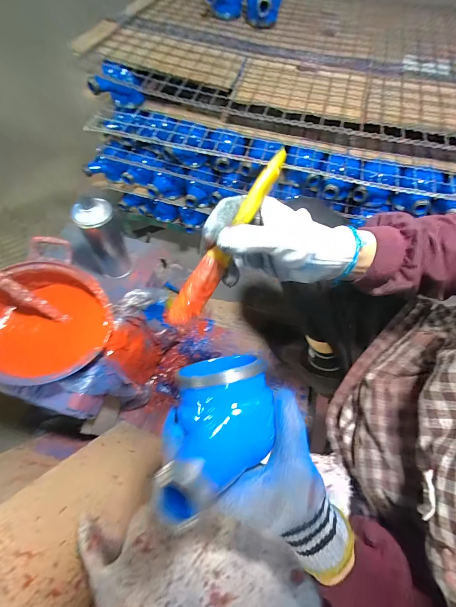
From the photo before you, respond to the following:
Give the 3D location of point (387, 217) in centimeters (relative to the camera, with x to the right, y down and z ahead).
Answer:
(17.6, -9.5, 30.4)

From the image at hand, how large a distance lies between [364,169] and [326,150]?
9.5 centimetres

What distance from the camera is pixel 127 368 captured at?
0.55 meters

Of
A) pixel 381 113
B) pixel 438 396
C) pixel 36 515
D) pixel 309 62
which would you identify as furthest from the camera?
pixel 309 62

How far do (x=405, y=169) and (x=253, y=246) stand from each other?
0.58 m

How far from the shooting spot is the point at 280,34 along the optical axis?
705 millimetres

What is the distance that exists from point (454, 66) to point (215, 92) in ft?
1.91

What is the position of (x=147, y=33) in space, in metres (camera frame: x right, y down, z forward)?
(-0.186, -0.625, 0.634)

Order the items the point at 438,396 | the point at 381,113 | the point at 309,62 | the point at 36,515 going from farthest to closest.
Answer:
the point at 309,62 → the point at 381,113 → the point at 36,515 → the point at 438,396

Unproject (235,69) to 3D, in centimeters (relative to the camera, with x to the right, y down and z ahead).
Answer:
(1.6, -50.9, 59.6)

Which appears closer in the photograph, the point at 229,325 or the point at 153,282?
the point at 153,282

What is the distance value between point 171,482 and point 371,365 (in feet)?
1.24

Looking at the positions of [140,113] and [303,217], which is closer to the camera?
[303,217]

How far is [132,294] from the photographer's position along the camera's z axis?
0.55m

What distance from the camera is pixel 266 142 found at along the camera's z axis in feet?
2.06

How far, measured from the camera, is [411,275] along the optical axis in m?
0.29

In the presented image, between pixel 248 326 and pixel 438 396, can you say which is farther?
pixel 248 326

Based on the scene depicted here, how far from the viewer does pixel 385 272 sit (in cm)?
29.6

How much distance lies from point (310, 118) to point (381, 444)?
607 millimetres

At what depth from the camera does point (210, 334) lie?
804mm

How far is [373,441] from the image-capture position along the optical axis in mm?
341

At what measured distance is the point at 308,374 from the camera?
0.72m

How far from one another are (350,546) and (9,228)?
1.26 m
